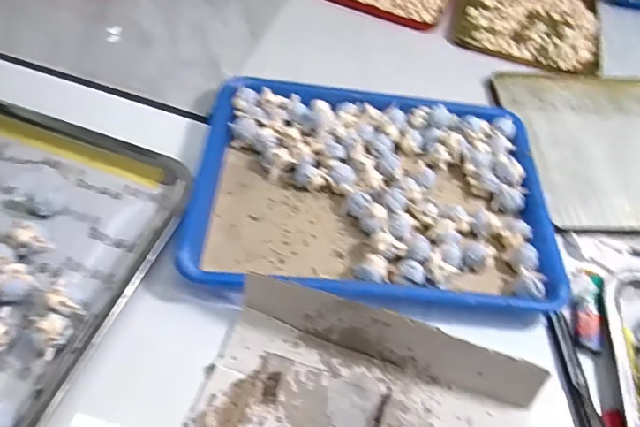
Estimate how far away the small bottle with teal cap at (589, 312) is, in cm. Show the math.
Edges: (588, 270), (587, 351)
Physical size ≈ 7.1 cm
Size in the image = √((588 - 587)² + (351 - 270)²) = 81 px
Focal length ≈ 530 px
Distance from the camera = focal length × physical size / size in the image = 530 × 7.1 / 81 = 46.5 cm
